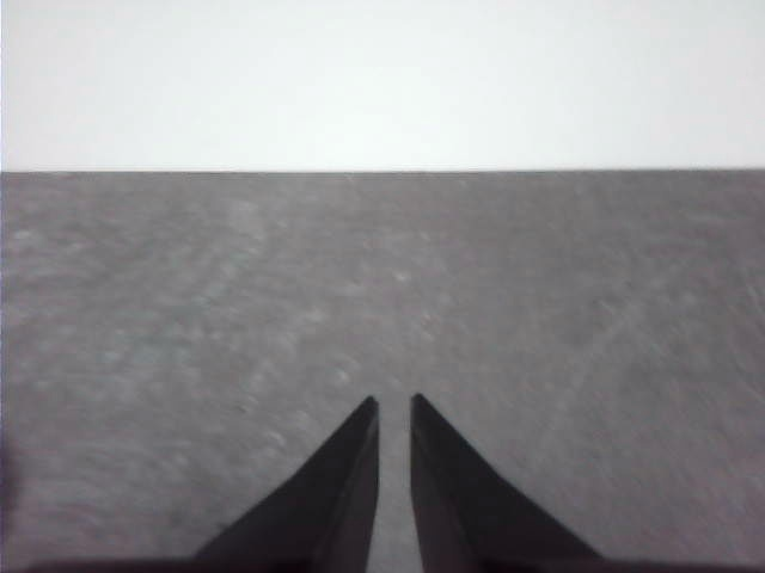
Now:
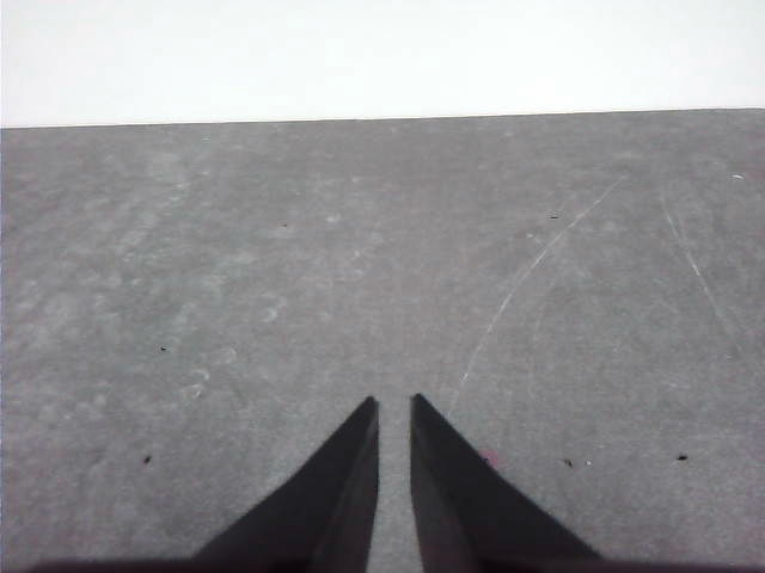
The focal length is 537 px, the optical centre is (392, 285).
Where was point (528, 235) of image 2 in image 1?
[603, 304]
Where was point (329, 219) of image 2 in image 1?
[398, 276]
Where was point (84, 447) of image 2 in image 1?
[164, 506]
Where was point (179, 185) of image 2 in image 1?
[257, 236]
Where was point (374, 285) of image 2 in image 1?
[443, 351]
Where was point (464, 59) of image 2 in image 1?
[535, 116]
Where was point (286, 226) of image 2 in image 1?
[356, 282]
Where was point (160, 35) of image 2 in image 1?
[246, 92]
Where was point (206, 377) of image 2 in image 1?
[279, 441]
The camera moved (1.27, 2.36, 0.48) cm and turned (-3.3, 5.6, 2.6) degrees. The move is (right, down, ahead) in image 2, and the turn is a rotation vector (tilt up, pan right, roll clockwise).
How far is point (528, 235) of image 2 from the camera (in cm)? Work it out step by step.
In image 1: (603, 304)
Lens distortion: small
Corrected for the turn = (603, 304) rotated by (3.3, -5.6, -2.6) degrees = (544, 265)
Shift in y = 265 - 235 = 30 px
Pixels from centre = 265 - 285 = -20 px
Depth = (focal length * move down - pixels from centre * move ahead) / shift = (537 * 2.36 - (-20) * 0.48) / 30 = (1267.32 - (-9.6)) / 30 = 1276.92 / 30 = 42.6 cm
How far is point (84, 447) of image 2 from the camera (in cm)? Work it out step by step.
In image 1: (164, 506)
Lens distortion: small
Corrected for the turn = (164, 506) rotated by (3.3, -5.6, -2.6) degrees = (115, 491)
Shift in y = 491 - 447 = 44 px
Pixels from centre = 491 - 285 = 206 px
Depth = (focal length * move down - pixels from centre * move ahead) / shift = (537 * 2.36 - 206 * 0.48) / 44 = (1267.32 - 98.88) / 44 = 1168.44 / 44 = 26.6 cm
